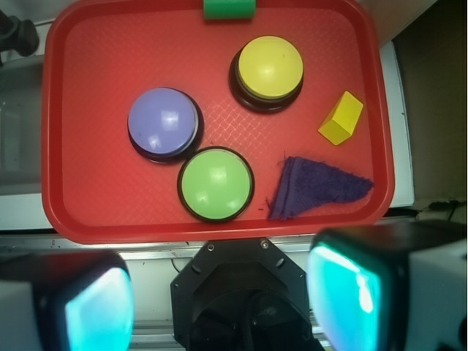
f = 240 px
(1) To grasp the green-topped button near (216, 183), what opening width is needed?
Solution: 0.077m
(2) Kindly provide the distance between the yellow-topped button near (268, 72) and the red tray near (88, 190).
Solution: 0.242m
